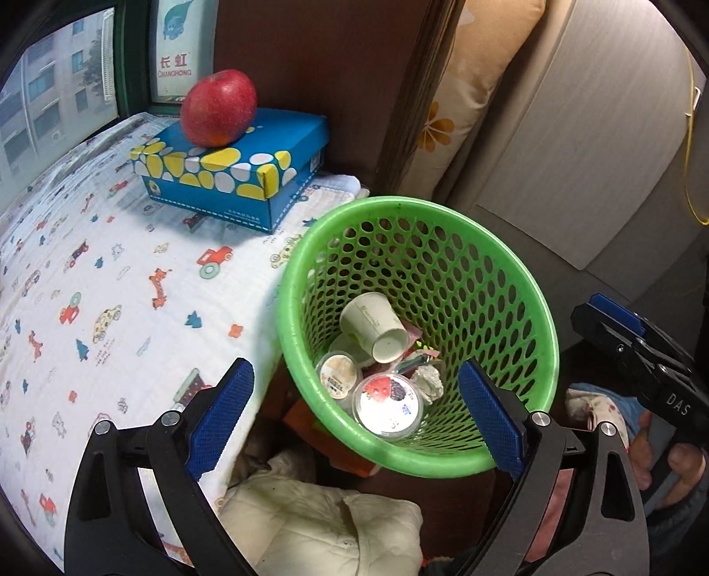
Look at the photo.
Operator: how far away is pixel x=586, y=315 from the camera in this shot
A) 7.7 inches
B) 12.7 inches
C) 4.6 inches
Robot: C
Operator: How far is pixel x=279, y=457 from where the picture was taken?
A) 9.4 inches
B) 16.5 inches
Robot: B
Operator: What is the true 3D distance from pixel x=429, y=302 to pixel x=527, y=400?
A) 8.2 inches
B) 15.9 inches
Robot: A
Operator: depth from camera for pixel x=527, y=400
A) 7.9 inches
B) 5.5 inches
Robot: A
Operator: What is the depth value of pixel x=429, y=302?
A) 15.1 inches
B) 31.7 inches
Robot: A
Operator: Depth check: which is nearer the camera, pixel x=438, y=460 or pixel x=298, y=432?
A) pixel x=298, y=432
B) pixel x=438, y=460
Robot: B
Operator: In three-dimensional space, how far apart are pixel x=298, y=432 and pixel x=279, y=457?
A) 1.5 inches
B) 2.7 inches
C) 4.7 inches
D) 8.4 inches
Robot: B
Operator: how far away is pixel x=196, y=172 from the camera in this shot
A) 9.1 inches
B) 14.4 inches
C) 5.7 inches
D) 23.0 inches
Robot: A
